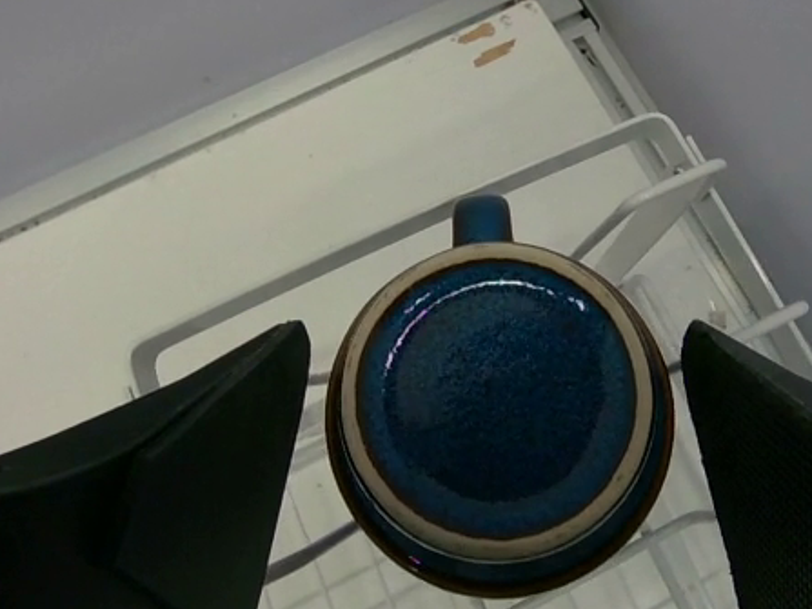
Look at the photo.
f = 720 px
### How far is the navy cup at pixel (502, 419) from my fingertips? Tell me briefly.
The distance separating the navy cup at pixel (502, 419) from the fingertips is 3.8 cm.

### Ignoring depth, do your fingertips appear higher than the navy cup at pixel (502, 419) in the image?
Yes.

